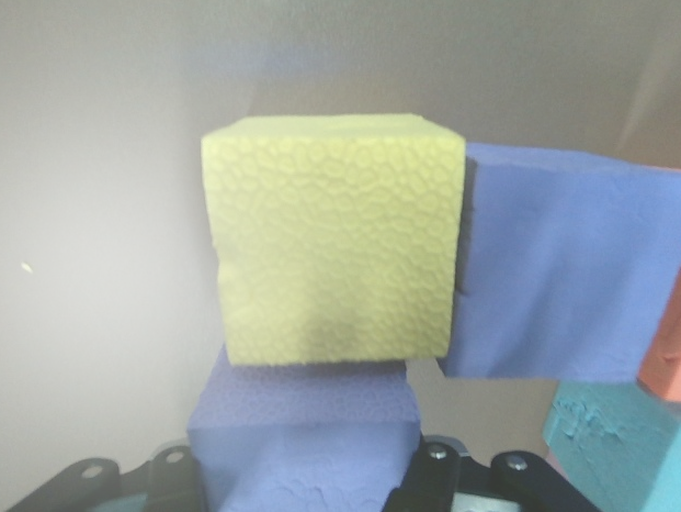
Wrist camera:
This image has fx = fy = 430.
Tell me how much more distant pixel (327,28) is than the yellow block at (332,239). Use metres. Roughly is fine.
0.04 m
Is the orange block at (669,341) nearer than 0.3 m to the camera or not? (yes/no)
yes
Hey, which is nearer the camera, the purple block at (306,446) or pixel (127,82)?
the purple block at (306,446)
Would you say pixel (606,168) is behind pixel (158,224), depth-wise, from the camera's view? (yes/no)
no
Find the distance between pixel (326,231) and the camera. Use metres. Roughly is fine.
0.10 m
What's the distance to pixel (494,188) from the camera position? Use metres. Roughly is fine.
0.10 m
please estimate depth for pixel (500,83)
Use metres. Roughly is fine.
0.15 m
